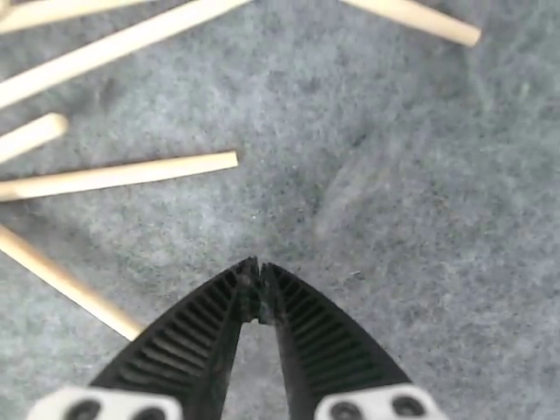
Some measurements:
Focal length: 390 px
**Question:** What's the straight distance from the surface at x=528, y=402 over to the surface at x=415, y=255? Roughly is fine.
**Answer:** around 73 millimeters

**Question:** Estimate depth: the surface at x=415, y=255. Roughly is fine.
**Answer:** around 127 millimeters

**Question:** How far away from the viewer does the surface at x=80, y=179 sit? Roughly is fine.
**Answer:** around 117 millimeters

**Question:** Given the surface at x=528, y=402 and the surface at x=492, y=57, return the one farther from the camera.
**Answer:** the surface at x=528, y=402

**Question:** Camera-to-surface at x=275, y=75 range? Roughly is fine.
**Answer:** around 114 millimeters

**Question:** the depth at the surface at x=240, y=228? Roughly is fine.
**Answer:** around 125 millimeters

